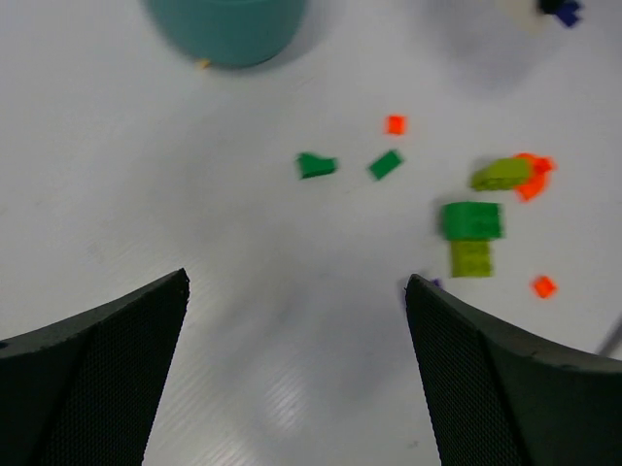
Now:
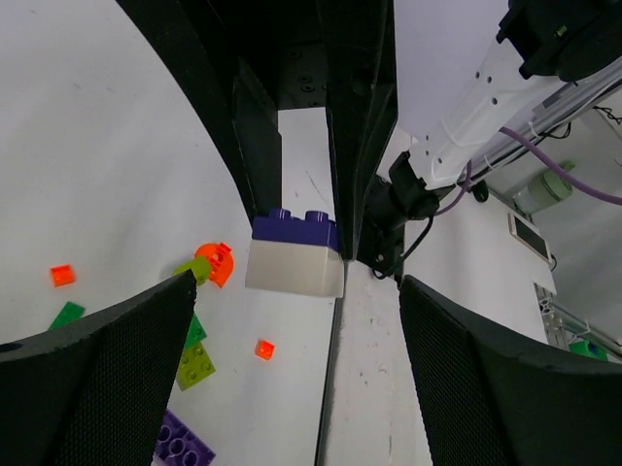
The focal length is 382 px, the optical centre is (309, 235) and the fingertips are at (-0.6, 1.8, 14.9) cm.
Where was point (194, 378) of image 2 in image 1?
[473, 271]
